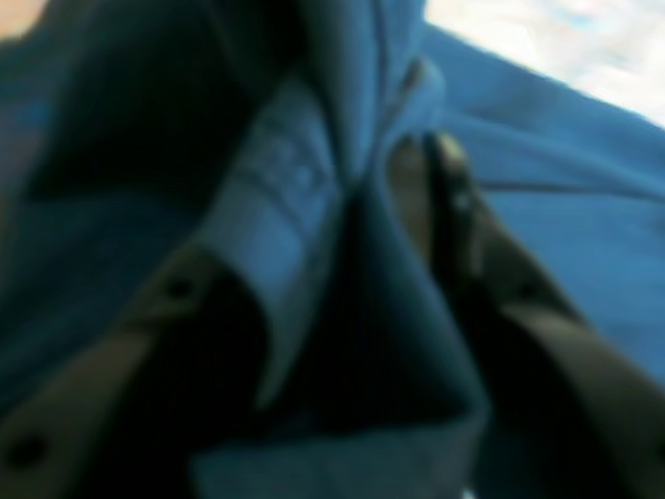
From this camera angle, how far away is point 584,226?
25.5cm

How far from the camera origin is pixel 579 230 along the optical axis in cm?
25.3

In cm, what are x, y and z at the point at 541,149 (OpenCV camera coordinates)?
(7.5, -3.6, 25.0)

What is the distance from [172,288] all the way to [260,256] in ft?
0.038

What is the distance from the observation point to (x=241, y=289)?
0.302 feet

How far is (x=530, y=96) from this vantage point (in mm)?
252

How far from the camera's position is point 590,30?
26.6cm

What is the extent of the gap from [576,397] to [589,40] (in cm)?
23.0

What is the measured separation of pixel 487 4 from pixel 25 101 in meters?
0.153

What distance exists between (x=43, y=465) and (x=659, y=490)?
5.4 centimetres

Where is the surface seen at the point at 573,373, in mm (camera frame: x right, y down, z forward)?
(25, 13, 73)

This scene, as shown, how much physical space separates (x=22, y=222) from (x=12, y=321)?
0.073ft

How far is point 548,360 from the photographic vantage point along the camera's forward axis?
0.076m

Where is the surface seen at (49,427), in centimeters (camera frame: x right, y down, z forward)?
(-2.7, 1.7, 7.1)

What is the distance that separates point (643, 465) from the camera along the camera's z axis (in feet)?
0.203

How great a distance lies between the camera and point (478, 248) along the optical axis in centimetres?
9.4

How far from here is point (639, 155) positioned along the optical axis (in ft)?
0.906
